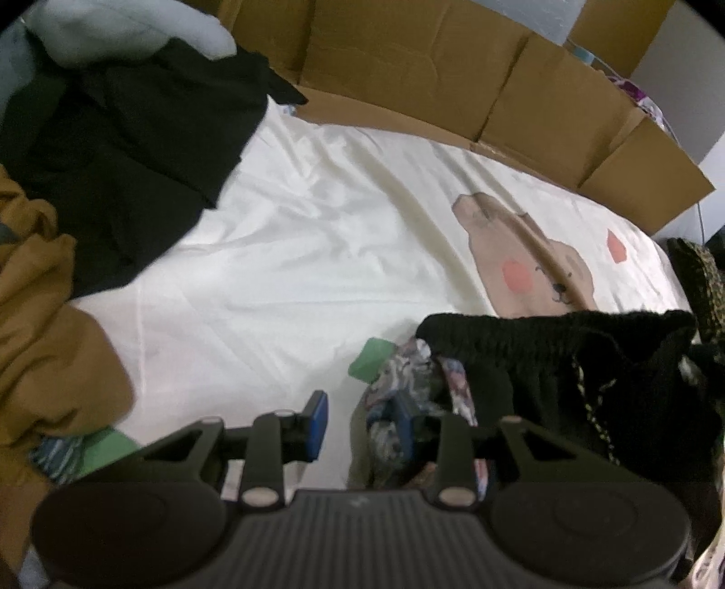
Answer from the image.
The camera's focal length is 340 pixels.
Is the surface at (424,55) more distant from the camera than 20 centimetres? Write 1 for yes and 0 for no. 1
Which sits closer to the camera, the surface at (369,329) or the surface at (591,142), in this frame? surface at (369,329)
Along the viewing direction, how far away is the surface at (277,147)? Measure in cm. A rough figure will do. 28
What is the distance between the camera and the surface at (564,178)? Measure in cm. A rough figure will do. 48
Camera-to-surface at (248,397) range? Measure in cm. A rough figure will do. 19
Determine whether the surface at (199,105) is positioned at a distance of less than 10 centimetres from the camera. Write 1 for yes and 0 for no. 0
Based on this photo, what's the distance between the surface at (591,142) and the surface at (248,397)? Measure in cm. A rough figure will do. 59
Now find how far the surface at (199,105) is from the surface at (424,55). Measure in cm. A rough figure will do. 34
